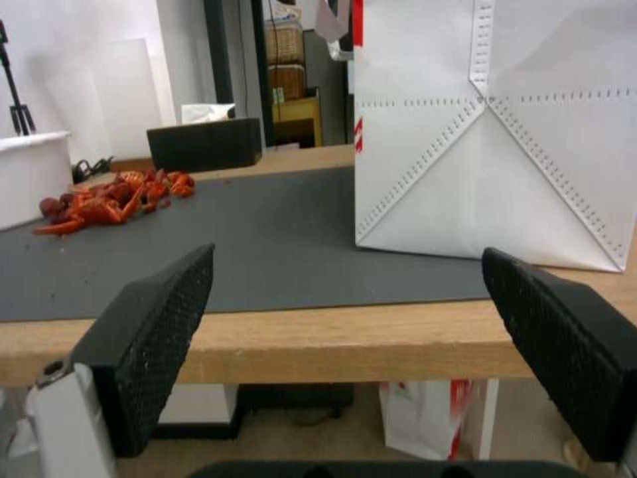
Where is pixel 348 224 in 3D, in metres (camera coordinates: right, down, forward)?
(0.034, -0.018, 0.374)

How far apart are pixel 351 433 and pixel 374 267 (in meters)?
0.99

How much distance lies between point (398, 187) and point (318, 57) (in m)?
2.65

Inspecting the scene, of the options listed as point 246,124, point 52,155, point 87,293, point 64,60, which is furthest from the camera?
point 64,60

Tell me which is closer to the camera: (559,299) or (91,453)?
(91,453)

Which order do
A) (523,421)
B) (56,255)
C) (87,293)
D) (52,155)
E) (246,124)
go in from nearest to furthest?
1. (87,293)
2. (56,255)
3. (52,155)
4. (246,124)
5. (523,421)

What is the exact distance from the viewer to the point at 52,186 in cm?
51.6

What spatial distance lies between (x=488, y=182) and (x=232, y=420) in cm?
114.2

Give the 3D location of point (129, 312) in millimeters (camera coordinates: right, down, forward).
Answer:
(-47, 13, 80)

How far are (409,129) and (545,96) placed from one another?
9.4cm

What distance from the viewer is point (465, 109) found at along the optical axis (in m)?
0.25

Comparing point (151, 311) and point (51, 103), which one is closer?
point (151, 311)

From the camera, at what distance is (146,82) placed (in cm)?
79.6

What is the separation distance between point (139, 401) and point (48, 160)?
0.59 metres

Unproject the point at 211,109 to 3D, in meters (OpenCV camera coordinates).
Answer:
(-0.252, -0.237, 0.755)

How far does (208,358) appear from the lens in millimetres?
220

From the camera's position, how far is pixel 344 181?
0.53m

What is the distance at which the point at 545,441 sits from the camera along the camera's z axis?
3.481ft

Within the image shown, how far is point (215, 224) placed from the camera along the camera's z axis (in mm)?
413

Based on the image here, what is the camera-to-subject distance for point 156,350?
0.08 metres

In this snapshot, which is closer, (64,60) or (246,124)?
(246,124)

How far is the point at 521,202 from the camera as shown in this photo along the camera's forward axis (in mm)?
251
